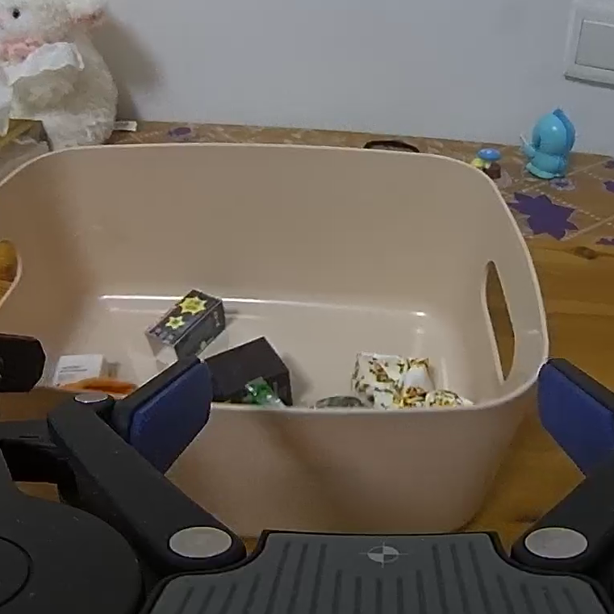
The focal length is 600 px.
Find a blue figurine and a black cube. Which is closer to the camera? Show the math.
Blue figurine: at (549, 144), depth ≈ 59.8 cm
Black cube: at (253, 368), depth ≈ 32.4 cm
Depths: 32.4 < 59.8
Closer to the camera: black cube
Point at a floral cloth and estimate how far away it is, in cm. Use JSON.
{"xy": [394, 380], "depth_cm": 34.5}
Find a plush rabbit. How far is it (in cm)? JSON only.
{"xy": [56, 49], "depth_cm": 54.4}
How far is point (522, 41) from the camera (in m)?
0.629
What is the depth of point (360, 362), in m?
0.357
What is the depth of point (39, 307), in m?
0.351
